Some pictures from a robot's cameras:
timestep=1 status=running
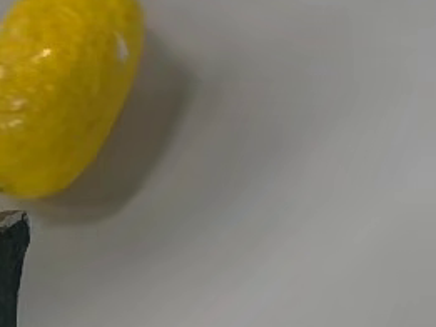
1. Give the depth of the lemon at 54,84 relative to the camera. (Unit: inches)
From where the picture was taken, the lemon at 54,84 is about 7.3 inches away.
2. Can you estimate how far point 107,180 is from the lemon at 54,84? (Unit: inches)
distance from the lemon at 54,84 to point 107,180 is roughly 1.8 inches
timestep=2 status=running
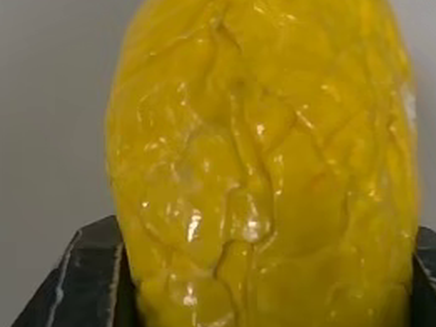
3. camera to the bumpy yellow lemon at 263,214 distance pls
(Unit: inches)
In camera coordinates, the bumpy yellow lemon at 263,214 has a depth of 2.6 inches.
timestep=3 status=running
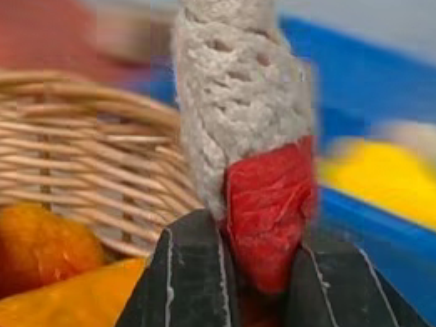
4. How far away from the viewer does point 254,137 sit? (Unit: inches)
The range from the camera to point 254,137 is 3.3 inches.
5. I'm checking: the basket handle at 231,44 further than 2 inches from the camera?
Yes
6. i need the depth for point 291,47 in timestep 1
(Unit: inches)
Along the camera's viewing axis, point 291,47 in timestep 1 is 10.1 inches out.
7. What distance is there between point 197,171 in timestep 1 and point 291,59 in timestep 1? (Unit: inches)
The direct distance between point 197,171 in timestep 1 and point 291,59 in timestep 1 works out to 2.4 inches.
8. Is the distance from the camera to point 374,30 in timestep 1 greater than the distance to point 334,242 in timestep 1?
Yes
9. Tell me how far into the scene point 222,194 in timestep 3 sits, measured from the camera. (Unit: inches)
As far as I can tell, point 222,194 in timestep 3 is 3.4 inches from the camera.
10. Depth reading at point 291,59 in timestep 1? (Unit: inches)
Point 291,59 in timestep 1 sits 10.0 inches from the camera.
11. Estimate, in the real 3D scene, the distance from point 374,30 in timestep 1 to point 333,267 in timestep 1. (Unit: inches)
Point 333,267 in timestep 1 lies at a distance from point 374,30 in timestep 1 of about 4.0 inches.
